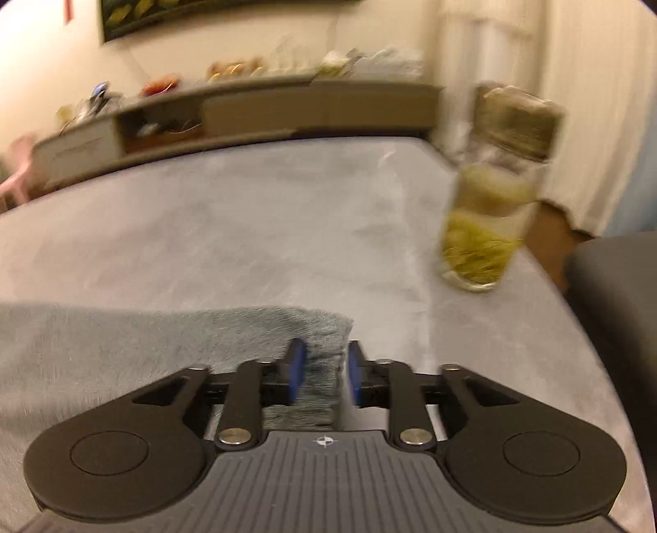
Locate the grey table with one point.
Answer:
(205,213)

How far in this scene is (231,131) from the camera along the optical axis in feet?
5.363

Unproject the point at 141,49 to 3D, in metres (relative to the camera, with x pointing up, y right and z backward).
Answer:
(1.365, -1.134, -1.176)

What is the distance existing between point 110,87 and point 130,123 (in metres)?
0.303

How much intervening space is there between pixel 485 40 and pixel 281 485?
2.014m

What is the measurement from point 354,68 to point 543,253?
1.500 meters

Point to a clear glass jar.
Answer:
[489, 213]

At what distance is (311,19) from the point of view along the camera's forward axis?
1.326 metres

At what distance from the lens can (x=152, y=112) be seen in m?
1.463

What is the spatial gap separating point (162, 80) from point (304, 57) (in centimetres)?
86.8

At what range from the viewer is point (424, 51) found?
153.5 cm

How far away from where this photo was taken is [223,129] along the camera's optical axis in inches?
63.66

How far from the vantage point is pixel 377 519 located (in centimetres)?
3.9

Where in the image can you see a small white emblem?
(325,442)

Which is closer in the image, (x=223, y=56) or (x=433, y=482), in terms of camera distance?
(x=433, y=482)

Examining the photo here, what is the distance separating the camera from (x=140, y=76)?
128.4 centimetres

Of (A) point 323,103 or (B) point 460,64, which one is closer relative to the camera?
(B) point 460,64

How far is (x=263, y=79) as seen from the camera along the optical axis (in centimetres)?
150.1

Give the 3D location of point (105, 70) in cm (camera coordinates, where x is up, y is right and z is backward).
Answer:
(128.6, -139.0, -116.7)

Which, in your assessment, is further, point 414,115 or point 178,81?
point 414,115
